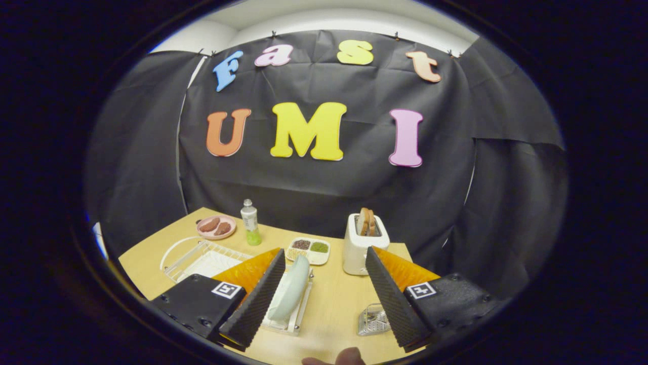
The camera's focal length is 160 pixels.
straight-line distance the toaster at (363, 246) to the dish rack at (202, 258)	56.5cm
the point at (450, 121) distance from the point at (350, 236)	83.0cm
camera range to the point at (335, 213)	78.9cm
